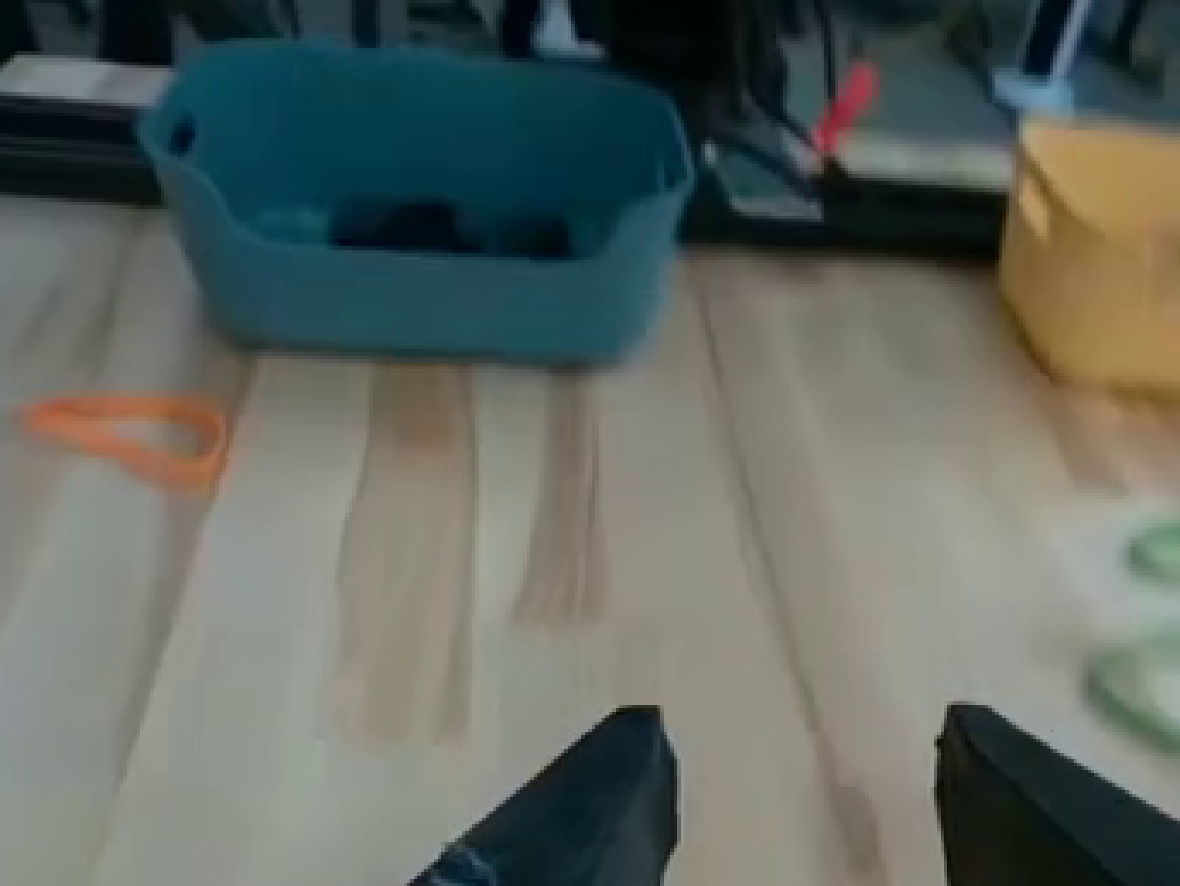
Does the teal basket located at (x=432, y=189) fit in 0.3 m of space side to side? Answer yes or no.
Yes.

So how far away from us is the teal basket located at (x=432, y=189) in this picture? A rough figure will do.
21 in.

